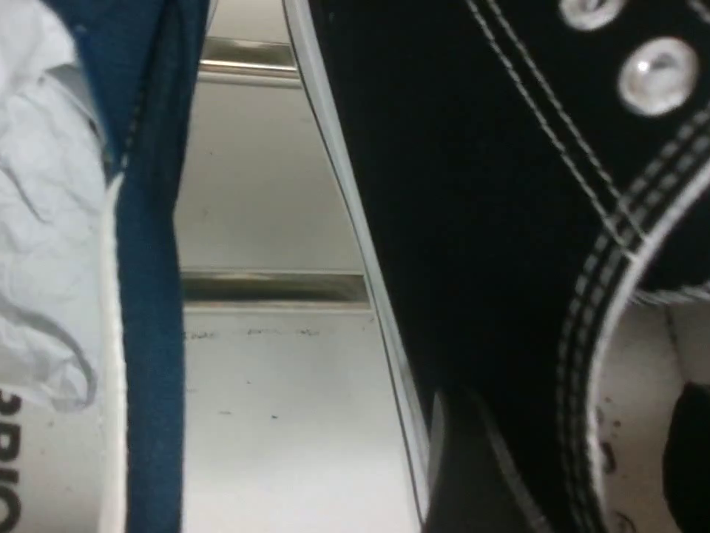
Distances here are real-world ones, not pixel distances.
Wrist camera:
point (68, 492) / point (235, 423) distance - 5.6 cm.
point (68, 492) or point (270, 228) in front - Point (68, 492).
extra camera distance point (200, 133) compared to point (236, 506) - 3.5 cm.
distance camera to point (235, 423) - 22.7 cm.
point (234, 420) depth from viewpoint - 22.7 cm.
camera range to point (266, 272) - 24.5 cm.
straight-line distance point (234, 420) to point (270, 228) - 7.2 cm.
